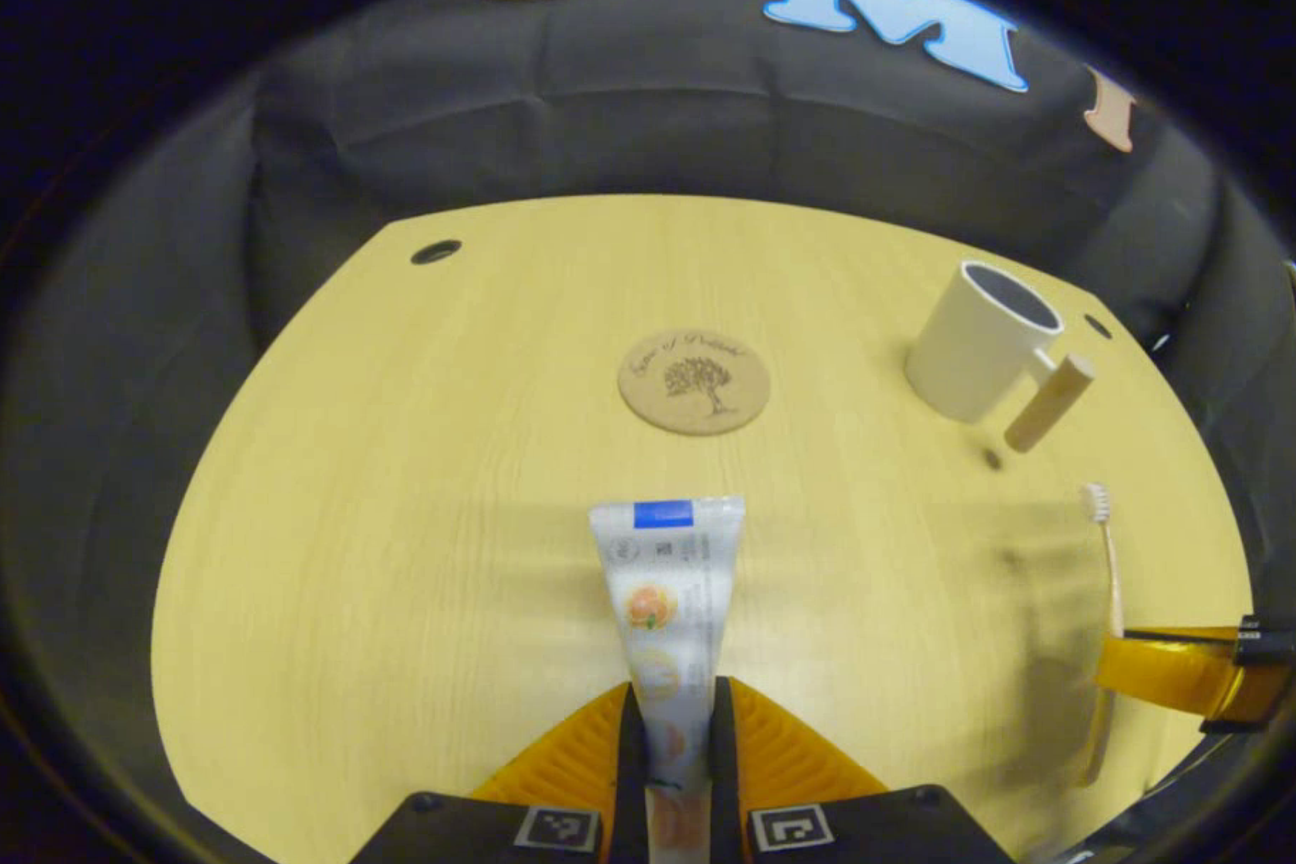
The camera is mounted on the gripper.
- I'd like to know the width of the round cork coaster. (Unit: centimetres) Leave out the unit.
= 9.6
- Looking at this photo, what's the depth of the round cork coaster (centimetres)? Leave out the unit.
= 28.1
- checking depth order, the white cup or the white toothpaste tube nearer the camera?
= white toothpaste tube
